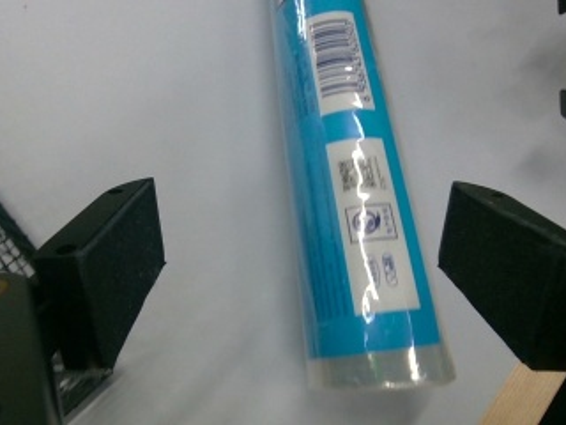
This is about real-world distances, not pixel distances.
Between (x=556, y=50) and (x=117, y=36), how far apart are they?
0.316 m

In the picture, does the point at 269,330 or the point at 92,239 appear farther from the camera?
the point at 269,330

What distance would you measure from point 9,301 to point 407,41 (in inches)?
11.24

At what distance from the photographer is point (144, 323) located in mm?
191

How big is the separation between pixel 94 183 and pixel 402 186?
167mm

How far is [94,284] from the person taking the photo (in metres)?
0.071

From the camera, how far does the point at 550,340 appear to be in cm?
7.5

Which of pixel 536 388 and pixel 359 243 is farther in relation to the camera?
pixel 536 388

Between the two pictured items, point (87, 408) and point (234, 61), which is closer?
point (87, 408)

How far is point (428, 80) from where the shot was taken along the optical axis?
26.3cm

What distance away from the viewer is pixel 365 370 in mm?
140

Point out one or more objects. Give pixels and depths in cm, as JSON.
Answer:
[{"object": "roll", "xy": [358, 204], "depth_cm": 16.0}]

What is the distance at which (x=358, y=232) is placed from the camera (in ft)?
0.511

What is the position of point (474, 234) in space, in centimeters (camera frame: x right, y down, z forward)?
(4.6, 0.5, 9.3)

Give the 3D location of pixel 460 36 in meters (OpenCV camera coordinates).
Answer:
(0.130, -0.129, 0.281)

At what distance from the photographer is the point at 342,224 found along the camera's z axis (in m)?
0.159

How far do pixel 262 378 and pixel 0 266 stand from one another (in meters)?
0.145

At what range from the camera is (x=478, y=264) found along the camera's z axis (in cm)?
9.2
